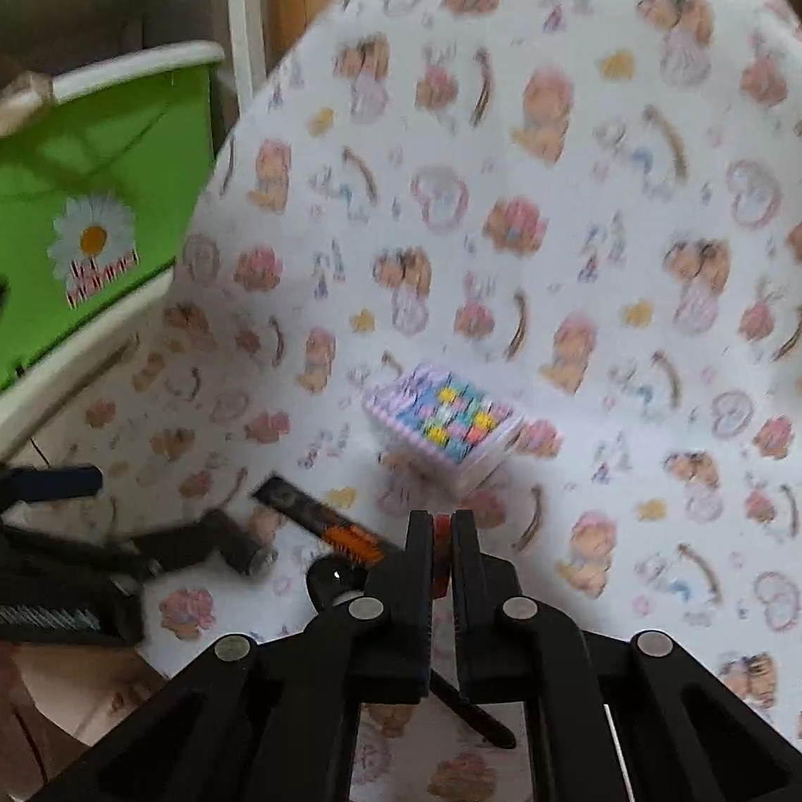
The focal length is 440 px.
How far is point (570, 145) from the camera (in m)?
0.177
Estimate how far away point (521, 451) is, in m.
0.248
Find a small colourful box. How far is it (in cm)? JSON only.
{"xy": [434, 416], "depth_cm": 22.8}
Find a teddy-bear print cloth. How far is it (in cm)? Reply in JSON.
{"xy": [568, 170], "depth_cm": 18.5}
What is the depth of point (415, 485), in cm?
23.3
